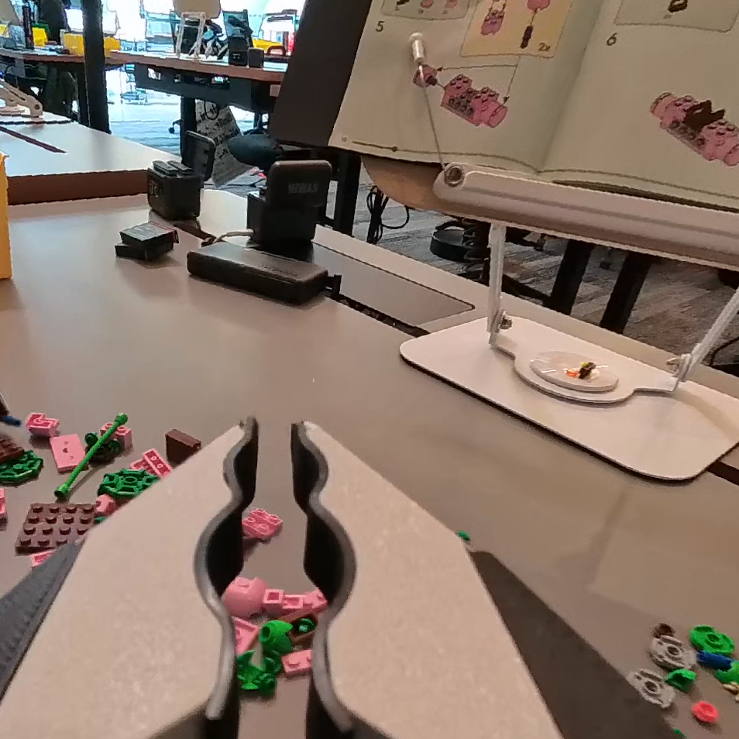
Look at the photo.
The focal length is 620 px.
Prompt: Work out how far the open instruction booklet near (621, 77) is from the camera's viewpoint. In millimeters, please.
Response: about 382 mm

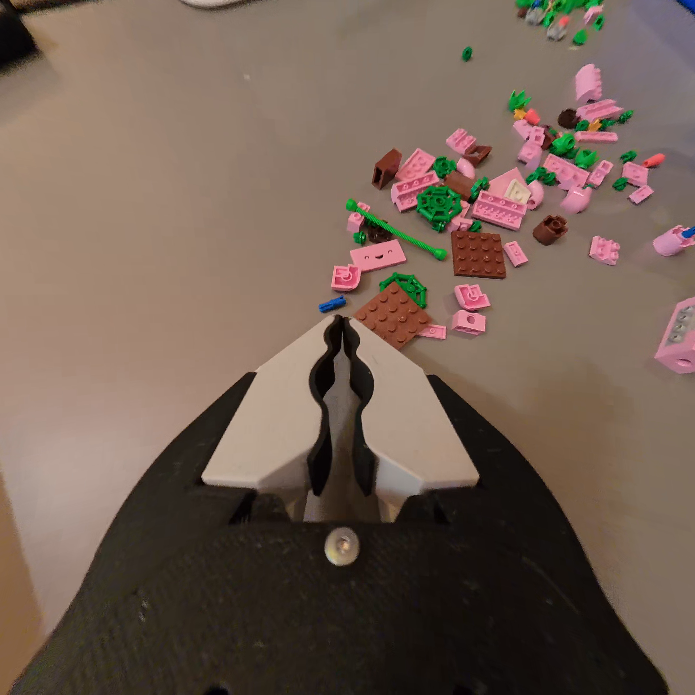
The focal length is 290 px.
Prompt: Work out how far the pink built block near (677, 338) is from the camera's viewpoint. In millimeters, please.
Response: about 170 mm

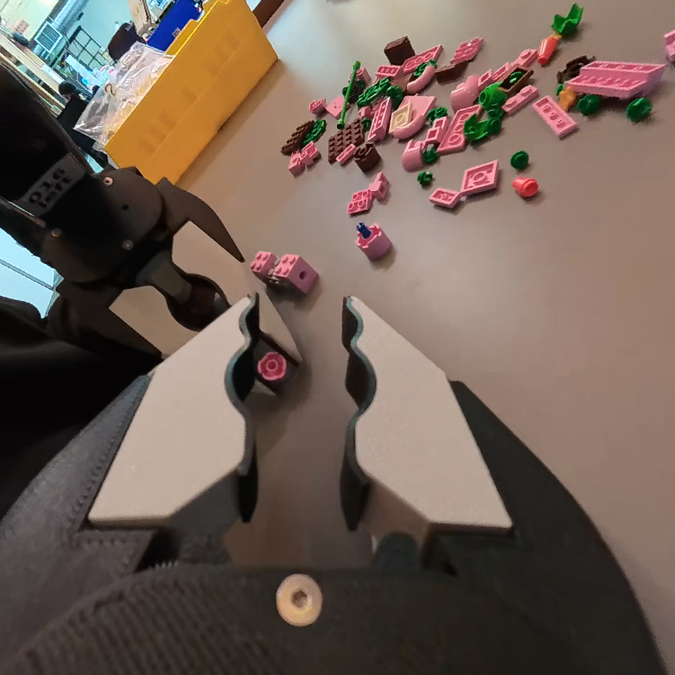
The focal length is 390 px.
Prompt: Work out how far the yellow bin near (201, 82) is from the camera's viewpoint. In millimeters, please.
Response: about 520 mm

